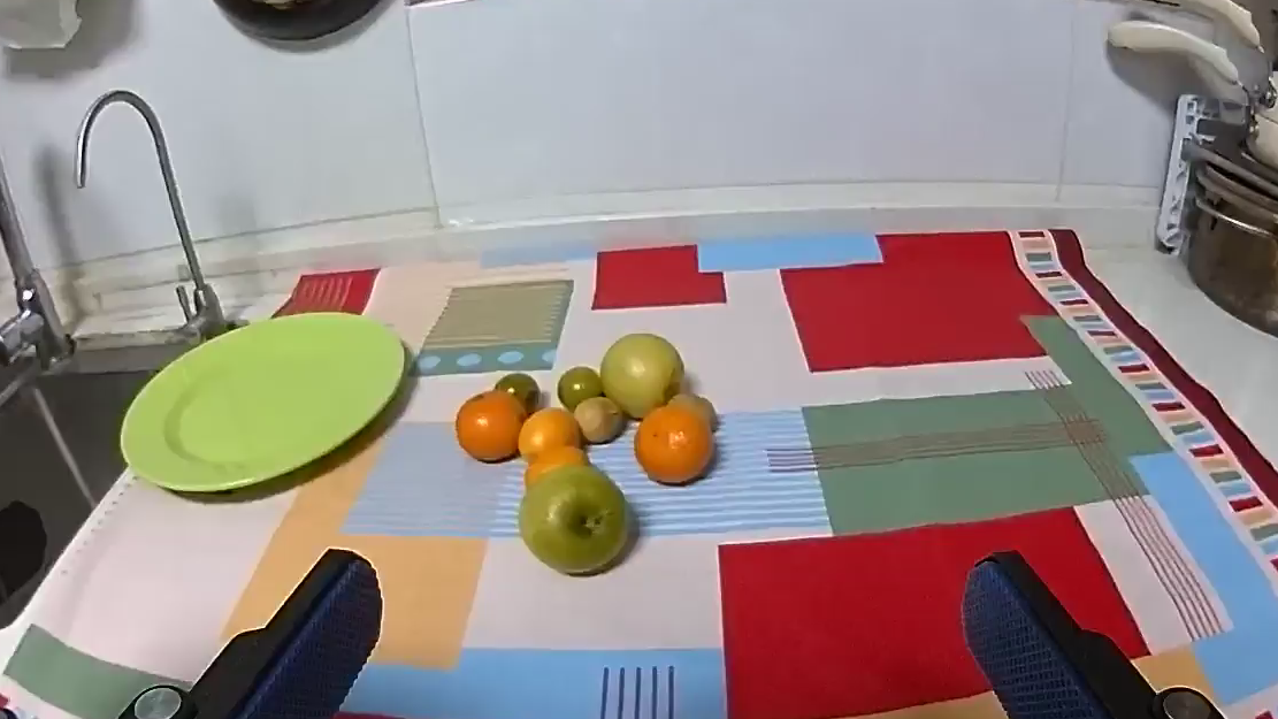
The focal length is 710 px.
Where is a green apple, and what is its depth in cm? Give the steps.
Position in the image: (574, 518)
Edge pixels: (544, 474), (607, 568)
Apparent size = √((607 - 544)² + (568 - 474)²) = 113 px
True size ≈ 5.1 cm
Distance = focal length × true size / apparent size = 710 × 5.1 / 113 = 32.0 cm
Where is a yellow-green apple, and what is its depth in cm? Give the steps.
Position in the image: (642, 372)
Edge pixels: (609, 396), (673, 348)
Apparent size = √((673 - 609)² + (396 - 348)²) = 80 px
True size ≈ 4.6 cm
Distance = focal length × true size / apparent size = 710 × 4.6 / 80 = 40.8 cm
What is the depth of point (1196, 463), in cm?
33.6
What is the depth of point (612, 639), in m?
0.283
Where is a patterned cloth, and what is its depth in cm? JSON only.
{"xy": [913, 288], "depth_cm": 54.1}
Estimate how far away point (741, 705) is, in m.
0.250
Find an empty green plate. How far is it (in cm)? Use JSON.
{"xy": [266, 400], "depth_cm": 44.8}
